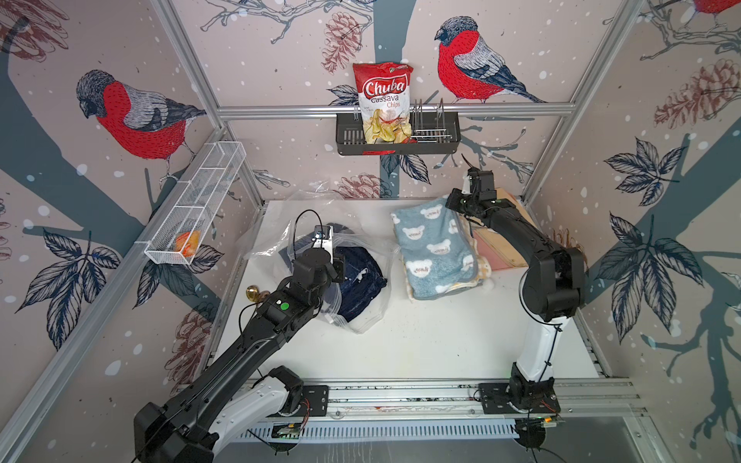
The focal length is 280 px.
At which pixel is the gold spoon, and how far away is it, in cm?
(250, 291), 94.2 cm
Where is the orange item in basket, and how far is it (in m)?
(187, 244), 0.673 m
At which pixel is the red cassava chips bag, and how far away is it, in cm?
(383, 87), 83.1 cm
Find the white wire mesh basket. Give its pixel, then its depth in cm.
(180, 230), 73.2 cm
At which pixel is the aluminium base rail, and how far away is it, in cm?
(560, 400), 75.1 cm
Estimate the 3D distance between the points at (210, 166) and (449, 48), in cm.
82.4
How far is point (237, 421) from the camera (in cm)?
50.6
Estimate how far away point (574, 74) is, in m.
0.884
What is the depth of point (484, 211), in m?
0.709
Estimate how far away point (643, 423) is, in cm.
72.0
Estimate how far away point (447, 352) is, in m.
0.834
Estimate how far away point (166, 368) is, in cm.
74.0
